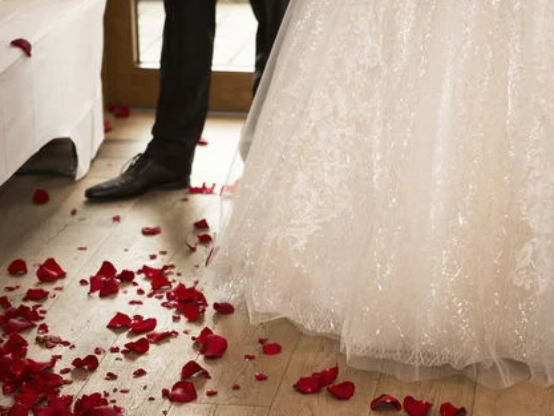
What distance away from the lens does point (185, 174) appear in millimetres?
2873

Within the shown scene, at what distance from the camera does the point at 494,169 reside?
1.94 m

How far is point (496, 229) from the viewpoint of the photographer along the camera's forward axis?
76.3 inches

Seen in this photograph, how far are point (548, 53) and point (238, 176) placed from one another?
0.78 meters

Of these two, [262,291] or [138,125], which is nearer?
[262,291]

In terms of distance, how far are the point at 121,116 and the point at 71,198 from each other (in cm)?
67

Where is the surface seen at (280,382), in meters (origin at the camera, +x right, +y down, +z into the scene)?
(0.01, 0.31, 1.96)

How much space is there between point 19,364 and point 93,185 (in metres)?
0.96

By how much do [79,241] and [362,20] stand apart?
91cm

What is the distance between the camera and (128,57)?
11.4 ft

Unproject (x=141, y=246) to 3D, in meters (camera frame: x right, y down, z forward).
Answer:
(-0.31, 0.09, 2.53)

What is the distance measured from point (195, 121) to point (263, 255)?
82 centimetres

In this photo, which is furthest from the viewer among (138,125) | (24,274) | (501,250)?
(138,125)

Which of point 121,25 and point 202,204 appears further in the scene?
point 121,25

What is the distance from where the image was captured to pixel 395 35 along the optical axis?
2003mm

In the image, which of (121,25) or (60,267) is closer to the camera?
(60,267)

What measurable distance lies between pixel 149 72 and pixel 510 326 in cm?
184

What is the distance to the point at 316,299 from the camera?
2.09 m

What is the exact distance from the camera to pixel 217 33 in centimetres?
344

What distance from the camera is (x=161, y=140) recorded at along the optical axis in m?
2.86

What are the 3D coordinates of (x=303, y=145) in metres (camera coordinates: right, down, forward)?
(0.05, -0.12, 2.09)

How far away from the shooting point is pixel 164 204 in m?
2.78

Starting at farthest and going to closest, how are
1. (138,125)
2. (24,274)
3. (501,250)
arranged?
(138,125), (24,274), (501,250)
